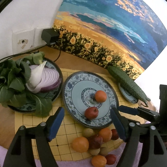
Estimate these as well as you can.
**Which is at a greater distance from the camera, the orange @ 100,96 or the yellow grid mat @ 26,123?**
orange

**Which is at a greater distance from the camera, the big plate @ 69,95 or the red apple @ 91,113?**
big plate

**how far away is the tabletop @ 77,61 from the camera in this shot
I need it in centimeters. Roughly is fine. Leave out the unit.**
30

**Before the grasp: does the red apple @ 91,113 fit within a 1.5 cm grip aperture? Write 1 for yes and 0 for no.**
0

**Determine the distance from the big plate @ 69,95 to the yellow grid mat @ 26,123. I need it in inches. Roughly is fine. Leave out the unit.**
5

